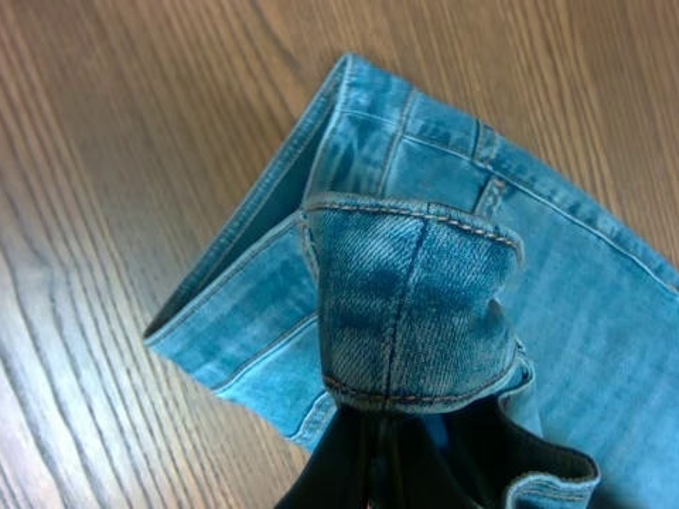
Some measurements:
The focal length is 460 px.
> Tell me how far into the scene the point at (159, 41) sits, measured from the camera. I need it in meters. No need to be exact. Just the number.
0.24
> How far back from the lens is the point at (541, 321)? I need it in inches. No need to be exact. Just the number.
11
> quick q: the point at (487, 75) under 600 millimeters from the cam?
Yes
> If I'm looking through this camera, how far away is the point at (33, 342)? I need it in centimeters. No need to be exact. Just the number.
25
